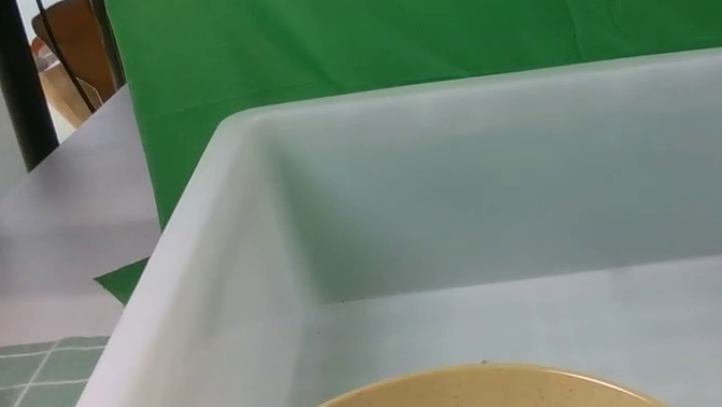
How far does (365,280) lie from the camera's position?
2.233 feet

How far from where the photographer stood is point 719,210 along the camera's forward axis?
632mm

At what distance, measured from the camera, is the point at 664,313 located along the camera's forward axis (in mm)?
604

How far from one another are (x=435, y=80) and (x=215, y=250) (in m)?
0.200

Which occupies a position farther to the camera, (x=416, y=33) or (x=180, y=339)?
(x=416, y=33)

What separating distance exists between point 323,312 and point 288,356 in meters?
0.072

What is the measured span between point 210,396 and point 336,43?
257mm

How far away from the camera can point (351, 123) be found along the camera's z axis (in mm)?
626

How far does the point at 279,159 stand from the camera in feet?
2.106

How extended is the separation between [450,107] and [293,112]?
0.101 meters

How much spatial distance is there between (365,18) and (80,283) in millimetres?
303

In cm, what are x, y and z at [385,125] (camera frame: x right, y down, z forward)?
(1.6, -5.0, 62.5)

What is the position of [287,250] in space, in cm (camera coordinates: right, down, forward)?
(-4.8, 3.1, 65.4)

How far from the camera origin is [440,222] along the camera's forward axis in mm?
654

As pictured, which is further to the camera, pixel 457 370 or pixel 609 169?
pixel 609 169

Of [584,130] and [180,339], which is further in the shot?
[584,130]

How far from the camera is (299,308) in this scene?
66.3 centimetres

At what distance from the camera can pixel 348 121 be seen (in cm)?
62.6

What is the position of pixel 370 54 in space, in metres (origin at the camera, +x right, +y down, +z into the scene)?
(0.006, -0.097, 0.634)

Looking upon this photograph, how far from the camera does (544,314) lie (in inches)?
24.66

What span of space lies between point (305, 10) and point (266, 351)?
21.6 cm
